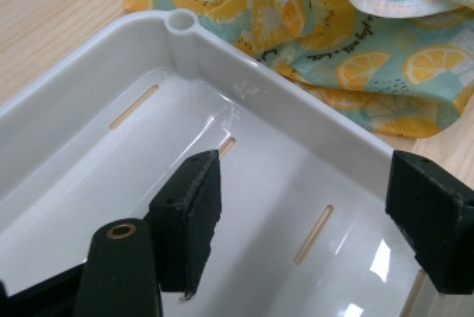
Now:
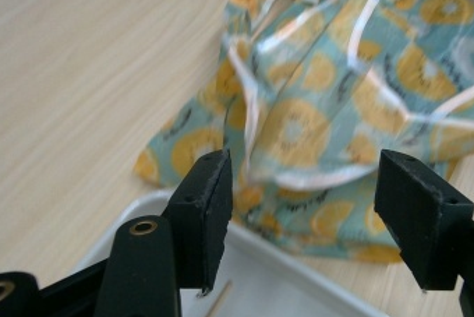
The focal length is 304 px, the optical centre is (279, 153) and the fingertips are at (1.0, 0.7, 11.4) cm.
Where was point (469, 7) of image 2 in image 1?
out of view
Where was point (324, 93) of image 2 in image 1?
out of view
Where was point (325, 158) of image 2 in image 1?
out of view
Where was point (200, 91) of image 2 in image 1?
out of view
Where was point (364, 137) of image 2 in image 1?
out of view
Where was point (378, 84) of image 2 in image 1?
out of view
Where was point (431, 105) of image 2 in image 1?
out of view
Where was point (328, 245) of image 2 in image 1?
[350, 109]
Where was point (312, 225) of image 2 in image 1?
[339, 72]
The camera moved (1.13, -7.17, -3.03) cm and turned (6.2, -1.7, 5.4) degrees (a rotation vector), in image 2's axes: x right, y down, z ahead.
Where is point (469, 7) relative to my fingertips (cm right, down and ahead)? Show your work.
Same point in image 1: out of view, so can't triangulate
Estimated depth ≈ 25.6 cm
Right of the camera ≈ 16.2 cm
Down from the camera ≈ -12.5 cm
Offset = (right, down, depth) − fingertips = (16.2, -12.5, 25.6) − (1.0, 0.7, 11.4) = (15.2, -13.2, 14.2) cm
Between the fingers? no
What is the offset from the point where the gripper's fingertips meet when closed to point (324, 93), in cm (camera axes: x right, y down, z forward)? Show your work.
Same point in image 1: out of view, so can't triangulate
Estimated depth ≈ 19.6 cm
Right of the camera = (x − centre x) × depth ÷ focal length = (324 − 279) × 19.6 ÷ 304 = 2.9 cm
Down from the camera = (y − centre y) × depth ÷ focal length = (93 − 153) × 19.6 ÷ 304 = -3.9 cm
Offset = (right, down, depth) − fingertips = (2.9, -3.9, 19.6) − (1.0, 0.7, 11.4) = (1.9, -4.6, 8.2) cm
Between the fingers? no
